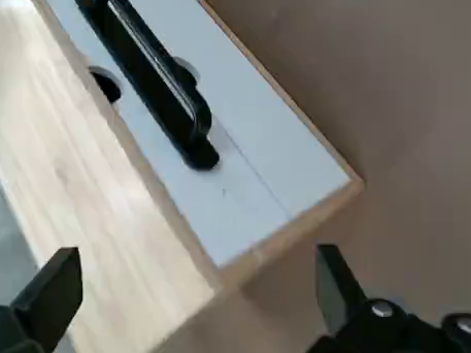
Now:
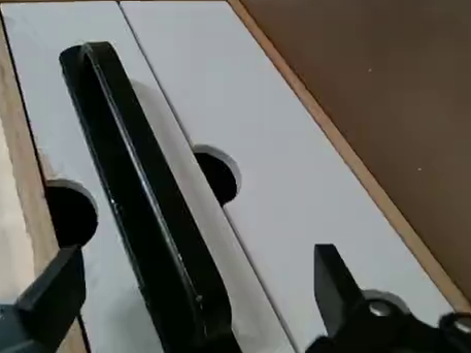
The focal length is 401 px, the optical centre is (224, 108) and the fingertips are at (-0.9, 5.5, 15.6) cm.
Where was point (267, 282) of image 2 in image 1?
[220, 121]
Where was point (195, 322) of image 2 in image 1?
[195, 122]
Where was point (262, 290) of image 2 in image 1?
[219, 126]
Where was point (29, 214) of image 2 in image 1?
[86, 81]
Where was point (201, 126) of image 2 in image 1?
[171, 46]
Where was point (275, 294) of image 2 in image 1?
[226, 126]
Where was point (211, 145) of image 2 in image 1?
[179, 56]
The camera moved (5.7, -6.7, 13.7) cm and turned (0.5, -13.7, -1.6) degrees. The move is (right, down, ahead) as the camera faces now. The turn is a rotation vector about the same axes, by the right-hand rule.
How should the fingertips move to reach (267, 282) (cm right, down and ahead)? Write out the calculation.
Same point in image 1: (220, 121)
Lens distortion: small
With the camera's turn undone = (220, 121) rotated by (-0.5, 13.7, 1.6) degrees = (317, 126)
Parallax in y = 126 - 282 = -156 px
Pixels from centre = 126 - 108 = 18 px
Depth = (focal length * move down - pixels from centre * move ahead) / parallax = (401 * (-6.7) - 18 * 13.7) / (-156) = (-2686.7 - 246.6) / (-156) = -2933.3 / (-156) = 18.8 cm
Right of the camera = (x - centre x) * depth / focal length = (267 - 224) * 18.8 / 401 = 2.0 cm
Down from the camera = (y - centre y) * depth / focal length = (282 - 108) * 18.8 / 401 = 8.2 cm
From the fingertips = (right, down, depth) - fingertips = (2.0, 8.2, 18.8) - (-0.9, 5.5, 15.6) = (2.9, 2.7, 3.2) cm
Between the fingers? no
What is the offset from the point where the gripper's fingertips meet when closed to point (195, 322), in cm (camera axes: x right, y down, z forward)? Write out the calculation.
Same point in image 1: (195, 122)
Lens distortion: small
With the camera's turn undone = (195, 122) rotated by (-0.5, 13.7, 1.6) degrees = (291, 126)
Parallax in y = 126 - 322 = -196 px
Pixels from centre = 126 - 108 = 18 px
Depth = (focal length * move down - pixels from centre * move ahead) / parallax = (401 * (-6.7) - 18 * 13.7) / (-196) = (-2686.7 - 246.6) / (-196) = -2933.3 / (-196) = 15.0 cm
Right of the camera = (x - centre x) * depth / focal length = (195 - 224) * 15.0 / 401 = -1.1 cm
Down from the camera = (y - centre y) * depth / focal length = (322 - 108) * 15.0 / 401 = 8.0 cm
From the fingertips = (right, down, depth) - fingertips = (-1.1, 8.0, 15.0) - (-0.9, 5.5, 15.6) = (-0.2, 2.5, -0.6) cm
Between the fingers? no
